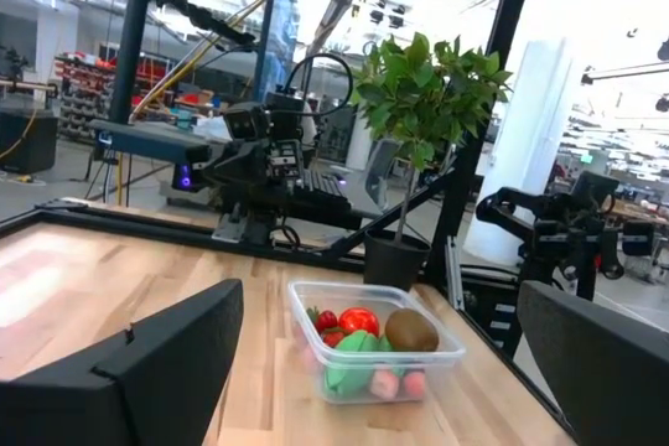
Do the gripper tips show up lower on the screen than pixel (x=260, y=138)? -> Yes
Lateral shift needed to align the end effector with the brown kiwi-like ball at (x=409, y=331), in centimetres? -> Right: 6.0 centimetres
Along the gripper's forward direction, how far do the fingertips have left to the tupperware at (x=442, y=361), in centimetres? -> Around 25.2 centimetres
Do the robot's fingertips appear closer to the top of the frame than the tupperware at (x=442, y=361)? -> Yes
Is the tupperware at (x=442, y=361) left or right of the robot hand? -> Right
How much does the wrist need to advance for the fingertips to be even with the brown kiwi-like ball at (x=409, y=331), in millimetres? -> Around 295 millimetres
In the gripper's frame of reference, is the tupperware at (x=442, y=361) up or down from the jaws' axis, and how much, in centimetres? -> Down: 22.1 centimetres
